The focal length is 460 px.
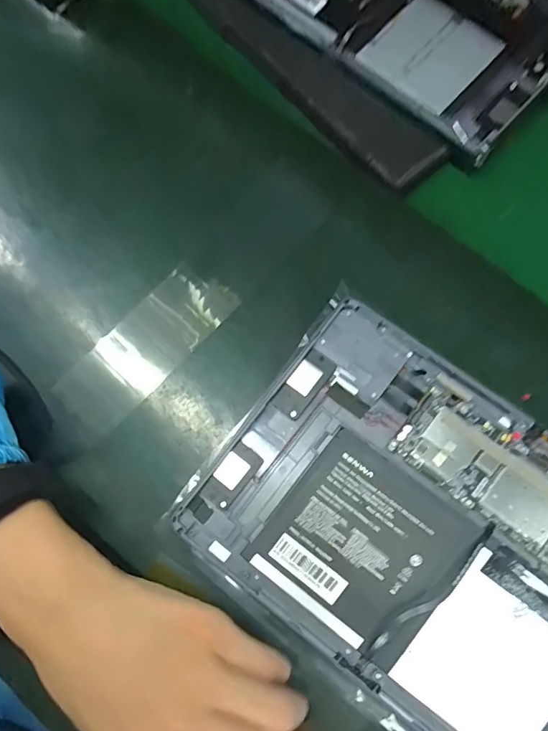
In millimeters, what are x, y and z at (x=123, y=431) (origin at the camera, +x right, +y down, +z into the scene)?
(-96, 46, 290)

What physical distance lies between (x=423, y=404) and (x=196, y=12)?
0.332 meters

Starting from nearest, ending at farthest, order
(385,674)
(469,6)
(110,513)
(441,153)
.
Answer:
(385,674), (110,513), (441,153), (469,6)

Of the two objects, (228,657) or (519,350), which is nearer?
(228,657)

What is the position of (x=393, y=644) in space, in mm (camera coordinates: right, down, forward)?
(62, 146, 214)

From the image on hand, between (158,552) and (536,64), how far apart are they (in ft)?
1.353

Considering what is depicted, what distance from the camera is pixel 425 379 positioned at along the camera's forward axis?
263mm

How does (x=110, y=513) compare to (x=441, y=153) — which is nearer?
(x=110, y=513)

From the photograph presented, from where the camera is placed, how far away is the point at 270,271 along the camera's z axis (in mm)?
315

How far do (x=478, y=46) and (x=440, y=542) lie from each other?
0.342 meters

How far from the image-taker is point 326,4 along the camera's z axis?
1.299 feet

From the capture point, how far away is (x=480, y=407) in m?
0.256

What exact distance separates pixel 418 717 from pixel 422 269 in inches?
10.20

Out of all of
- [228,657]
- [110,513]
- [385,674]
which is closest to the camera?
[228,657]

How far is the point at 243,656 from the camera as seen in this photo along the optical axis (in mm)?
181

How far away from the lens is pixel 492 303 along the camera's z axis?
30.1cm

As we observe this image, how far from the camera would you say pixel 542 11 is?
386 millimetres

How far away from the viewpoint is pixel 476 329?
0.298 meters

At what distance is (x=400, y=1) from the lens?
0.393 metres

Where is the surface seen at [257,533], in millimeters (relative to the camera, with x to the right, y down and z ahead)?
(-9, 94, 239)

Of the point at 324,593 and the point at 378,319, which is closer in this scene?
the point at 324,593

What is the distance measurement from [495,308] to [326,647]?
22.5 centimetres

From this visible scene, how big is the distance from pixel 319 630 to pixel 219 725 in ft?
0.241
